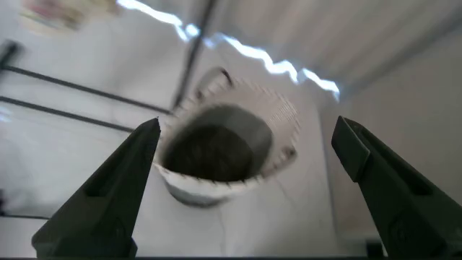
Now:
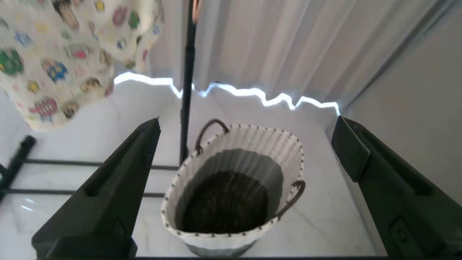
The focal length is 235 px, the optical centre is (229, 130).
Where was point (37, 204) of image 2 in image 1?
[16, 115]
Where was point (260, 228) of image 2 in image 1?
[244, 183]
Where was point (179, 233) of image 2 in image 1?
[164, 171]
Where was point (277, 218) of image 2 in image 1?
[262, 179]
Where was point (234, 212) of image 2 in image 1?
[216, 166]
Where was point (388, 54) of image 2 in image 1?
[402, 47]
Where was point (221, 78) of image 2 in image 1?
[229, 30]
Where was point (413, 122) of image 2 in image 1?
[405, 119]
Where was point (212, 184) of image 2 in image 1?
[201, 135]
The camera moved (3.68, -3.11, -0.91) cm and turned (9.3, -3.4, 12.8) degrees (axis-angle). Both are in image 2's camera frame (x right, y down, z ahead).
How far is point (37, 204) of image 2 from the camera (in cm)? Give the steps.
In image 1: (16, 115)
Lens distortion: small
With the camera's turn undone = (16, 115) rotated by (-9.3, 3.4, -12.8) degrees = (42, 197)
Parallax in y = 197 − 204 = -7 px, too small to triangulate
Depth by eye ≈ 93.1 cm
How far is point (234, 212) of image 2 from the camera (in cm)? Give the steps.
In image 1: (216, 166)
Lens distortion: small
With the camera's turn undone = (216, 166) rotated by (-9.3, 3.4, -12.8) degrees = (243, 207)
Parallax in x = 243 − 234 = 9 px, too small to triangulate
Depth by eye ≈ 106.4 cm
